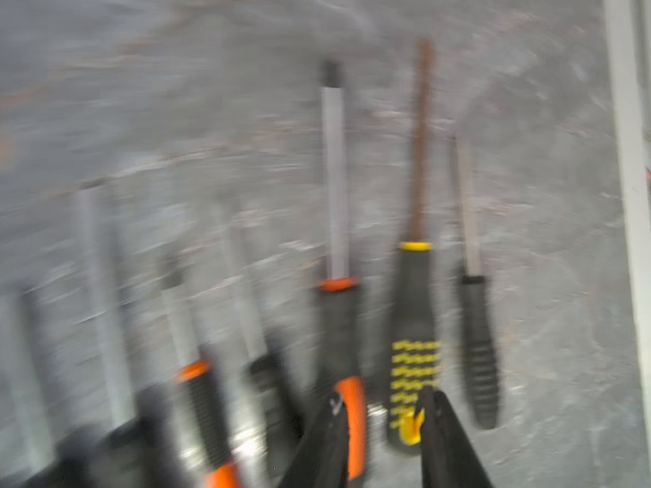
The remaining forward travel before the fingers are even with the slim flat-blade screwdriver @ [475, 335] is 3.2 in.
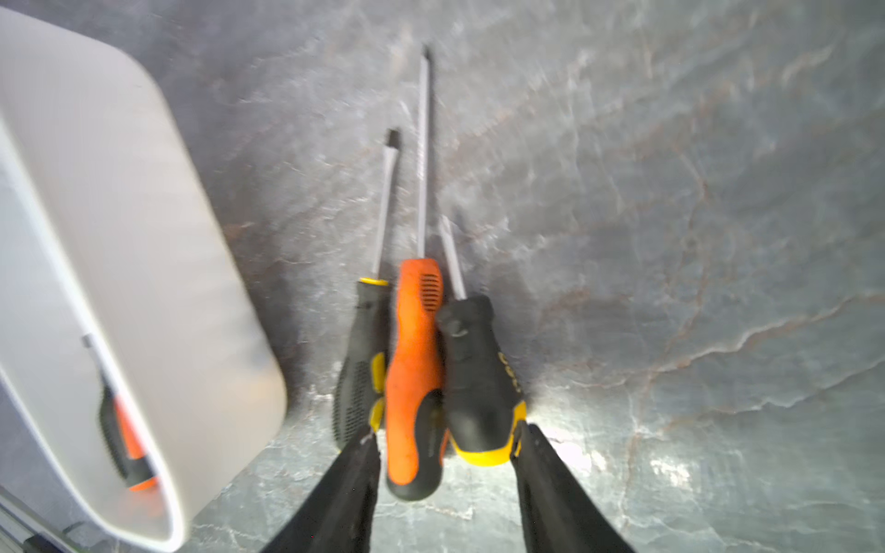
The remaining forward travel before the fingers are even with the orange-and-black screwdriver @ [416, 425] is 1.1 in.
